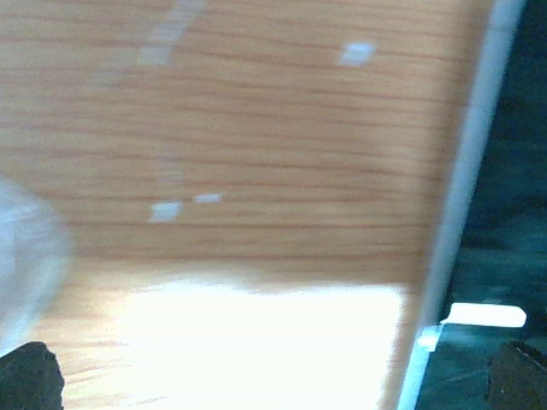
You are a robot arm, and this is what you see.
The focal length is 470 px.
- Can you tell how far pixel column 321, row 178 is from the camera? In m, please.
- Roughly 0.106 meters.
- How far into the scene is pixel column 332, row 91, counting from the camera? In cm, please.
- Roughly 10.1 centimeters.
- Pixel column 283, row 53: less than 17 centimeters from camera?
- Yes.
